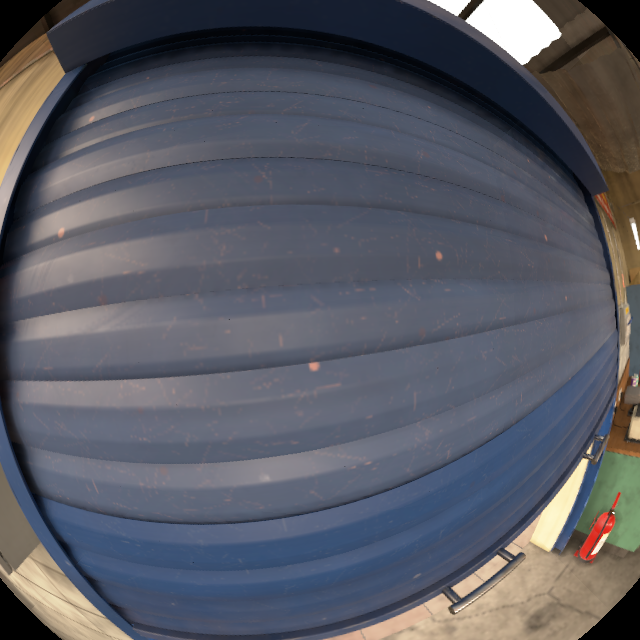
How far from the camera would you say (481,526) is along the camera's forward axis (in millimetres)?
242

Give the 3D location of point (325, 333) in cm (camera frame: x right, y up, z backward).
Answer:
(0.5, -1.2, -21.3)

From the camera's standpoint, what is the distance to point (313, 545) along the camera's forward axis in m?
0.178

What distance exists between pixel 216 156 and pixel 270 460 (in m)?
0.307

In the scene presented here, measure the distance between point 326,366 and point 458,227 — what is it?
0.242m

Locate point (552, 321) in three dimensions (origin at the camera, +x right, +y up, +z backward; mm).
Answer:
(435, -3, -319)

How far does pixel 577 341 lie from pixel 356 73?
2.467 feet

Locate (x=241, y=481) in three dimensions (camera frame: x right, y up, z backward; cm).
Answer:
(-6.9, -14.2, -17.8)

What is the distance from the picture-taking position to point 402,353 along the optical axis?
227 millimetres

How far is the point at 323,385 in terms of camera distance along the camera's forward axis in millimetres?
202

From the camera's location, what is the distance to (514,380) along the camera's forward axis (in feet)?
0.910

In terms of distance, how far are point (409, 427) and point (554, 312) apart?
407 mm

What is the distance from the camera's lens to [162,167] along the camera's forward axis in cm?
19.5

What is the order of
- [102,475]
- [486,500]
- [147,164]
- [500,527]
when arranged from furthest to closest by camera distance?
[500,527] → [486,500] → [147,164] → [102,475]

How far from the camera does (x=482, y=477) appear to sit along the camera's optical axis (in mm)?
237

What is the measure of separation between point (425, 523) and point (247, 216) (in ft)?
1.322

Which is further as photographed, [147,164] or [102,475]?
[147,164]

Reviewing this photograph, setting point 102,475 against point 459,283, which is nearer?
point 102,475

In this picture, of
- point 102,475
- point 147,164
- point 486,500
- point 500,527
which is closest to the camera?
point 102,475

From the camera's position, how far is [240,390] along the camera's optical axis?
0.610 ft

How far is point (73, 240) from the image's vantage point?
0.157 metres

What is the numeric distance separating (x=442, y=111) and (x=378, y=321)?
455mm

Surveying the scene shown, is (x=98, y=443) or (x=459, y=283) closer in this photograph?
(x=98, y=443)
